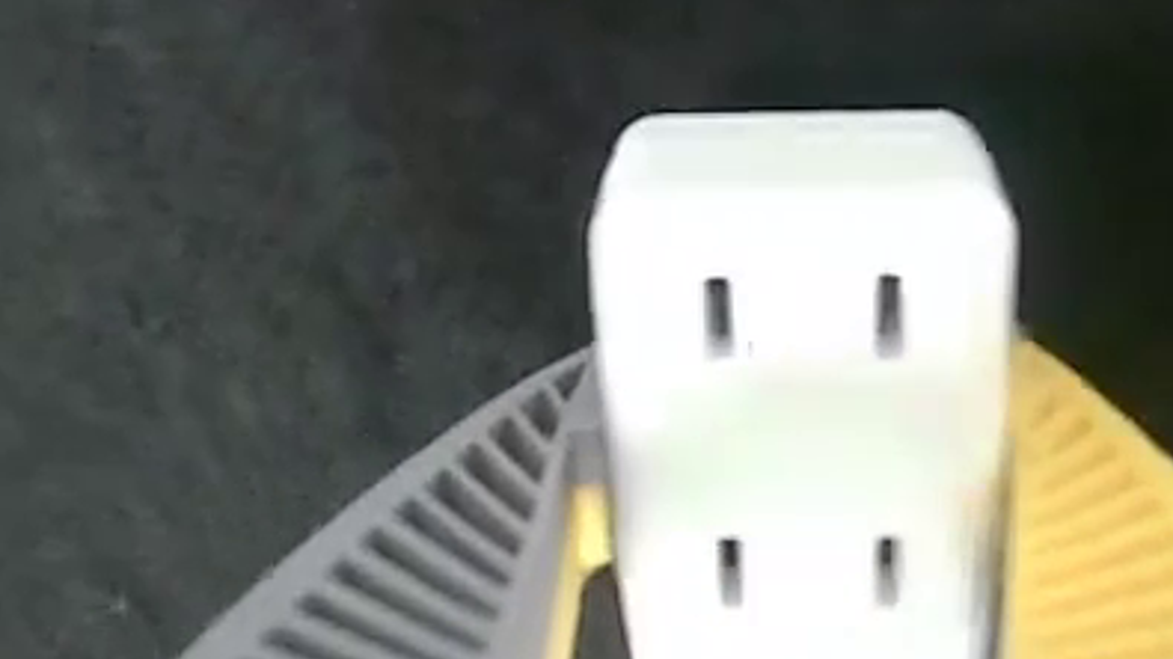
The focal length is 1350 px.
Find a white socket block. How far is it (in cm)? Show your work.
Pixel: (803, 230)
Endpoints: (607, 434), (1005, 434)
Size in the image = 1005 − 607 = 398 px
True size ≈ 3.0 cm
Depth = focal length × true size ÷ size in the image = 1350 × 3.0 ÷ 398 = 10.2 cm
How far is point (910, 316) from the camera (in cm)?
9.7
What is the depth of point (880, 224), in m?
0.094
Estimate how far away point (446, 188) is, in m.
0.123
